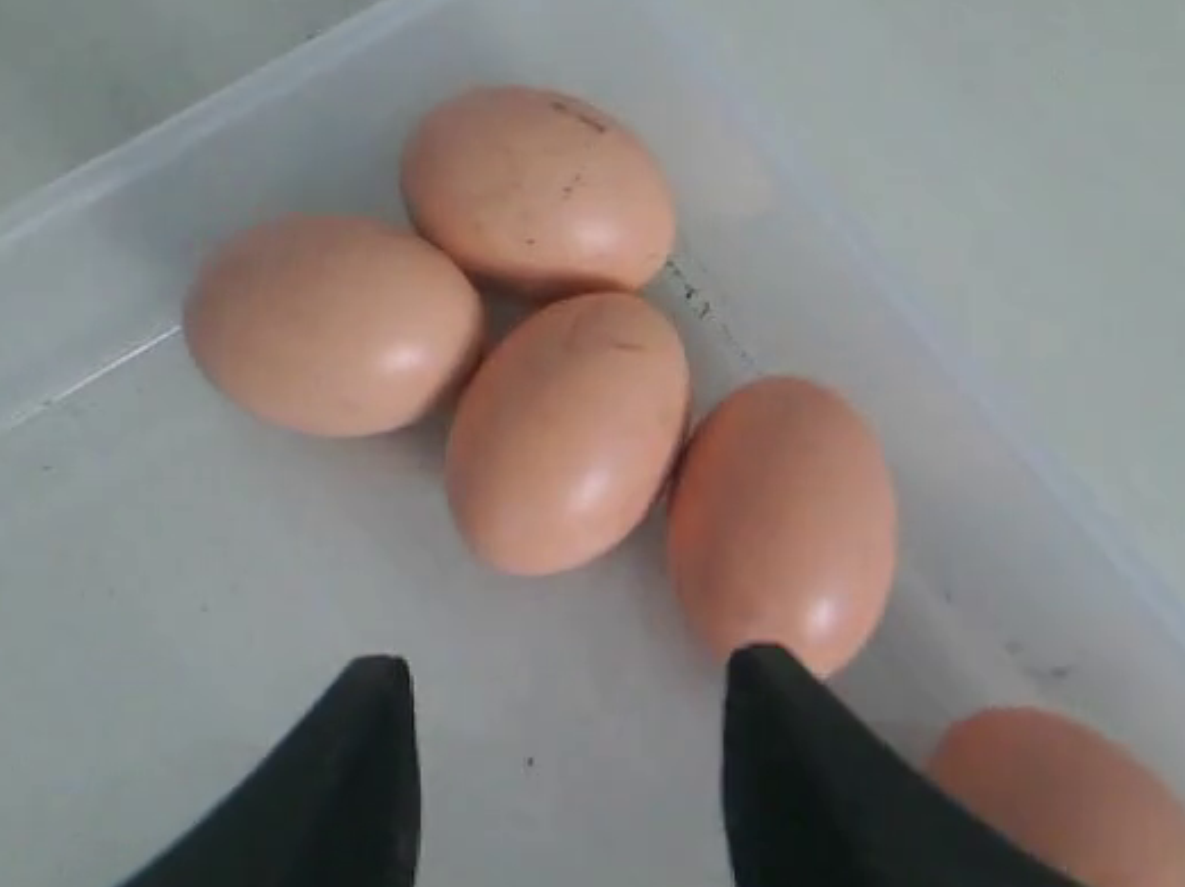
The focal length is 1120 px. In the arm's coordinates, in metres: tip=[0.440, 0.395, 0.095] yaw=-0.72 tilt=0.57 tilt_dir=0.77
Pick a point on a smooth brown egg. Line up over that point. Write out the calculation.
Smooth brown egg: at (1061, 790)
Where the gripper would land: (516, 700)
Error right in the picture ≈ 0.089 m
Error up in the picture ≈ -0.011 m
Picture right, in the arm's axes = (cos(yaw), sin(yaw)) = (cos(-0.72), sin(-0.72)) = (0.752, -0.659)
Picture up, in the arm's axes = (-sin(yaw), cos(yaw)) = (0.659, 0.752)
Move = error right · picture right + error up · picture up = 0.089 · (0.752, -0.659) + (-0.011) · (0.659, 0.752) = (0.060, -0.067) m
Target = tip + move = (0.440, 0.395) + (0.060, -0.067) = (0.500, 0.328) m
Length of the move = √(0.060² + (-0.067)²) = 0.090 m
Lined up to begin with (within 0.02 m)? 0.090 ≥ 0.02, so no
